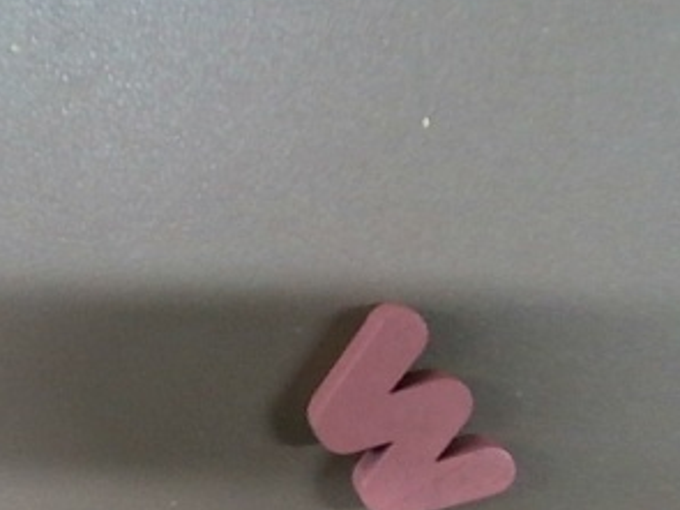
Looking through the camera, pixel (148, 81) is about 13.8 cm away.
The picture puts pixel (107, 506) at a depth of 14.2 cm.
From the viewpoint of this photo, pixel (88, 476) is 14.1 cm away.
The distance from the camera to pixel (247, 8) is 14.1 cm.
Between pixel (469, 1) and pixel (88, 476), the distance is 9.6 cm.
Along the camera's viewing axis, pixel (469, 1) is 14.8 cm out.
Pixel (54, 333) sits 13.8 cm from the camera.
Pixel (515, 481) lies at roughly 15.6 cm from the camera.
